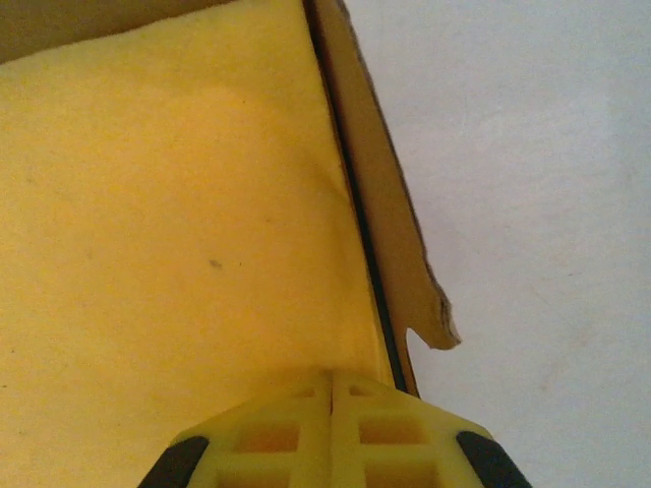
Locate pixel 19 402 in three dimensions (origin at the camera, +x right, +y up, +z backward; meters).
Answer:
(-0.070, -0.036, -0.090)

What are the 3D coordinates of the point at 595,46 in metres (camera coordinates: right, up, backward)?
(0.070, 0.051, -0.103)

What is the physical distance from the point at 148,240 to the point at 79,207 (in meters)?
0.016

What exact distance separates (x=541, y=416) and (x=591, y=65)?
9.7 centimetres

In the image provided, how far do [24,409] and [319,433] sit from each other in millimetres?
73

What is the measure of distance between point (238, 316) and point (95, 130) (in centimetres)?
4.9

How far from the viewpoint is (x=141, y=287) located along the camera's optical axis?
8.7 centimetres

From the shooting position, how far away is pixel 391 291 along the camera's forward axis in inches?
3.23

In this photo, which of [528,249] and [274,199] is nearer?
[274,199]

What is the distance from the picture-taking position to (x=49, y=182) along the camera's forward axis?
0.274ft

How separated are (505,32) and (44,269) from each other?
124mm

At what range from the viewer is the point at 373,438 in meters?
0.072

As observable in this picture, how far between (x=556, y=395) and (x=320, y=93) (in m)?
0.104

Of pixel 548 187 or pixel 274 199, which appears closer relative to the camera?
pixel 274 199

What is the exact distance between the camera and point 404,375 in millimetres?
95

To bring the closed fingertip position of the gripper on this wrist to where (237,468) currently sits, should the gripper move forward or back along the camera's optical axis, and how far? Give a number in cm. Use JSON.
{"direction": "back", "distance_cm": 3.6}

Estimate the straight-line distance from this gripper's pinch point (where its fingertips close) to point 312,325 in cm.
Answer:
1.8

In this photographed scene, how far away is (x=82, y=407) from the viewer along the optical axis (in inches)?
3.56

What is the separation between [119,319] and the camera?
0.288 feet

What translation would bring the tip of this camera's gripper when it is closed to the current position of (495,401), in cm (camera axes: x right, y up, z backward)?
(4.7, -1.0, -1.9)

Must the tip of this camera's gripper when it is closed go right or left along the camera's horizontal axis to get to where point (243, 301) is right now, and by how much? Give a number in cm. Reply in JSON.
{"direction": "left", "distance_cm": 2.0}

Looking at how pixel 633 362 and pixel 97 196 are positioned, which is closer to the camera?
pixel 97 196

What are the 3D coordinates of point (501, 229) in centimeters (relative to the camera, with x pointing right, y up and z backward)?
(4.8, 0.4, -10.8)

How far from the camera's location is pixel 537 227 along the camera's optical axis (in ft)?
0.353

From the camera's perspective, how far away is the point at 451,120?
10.5 centimetres
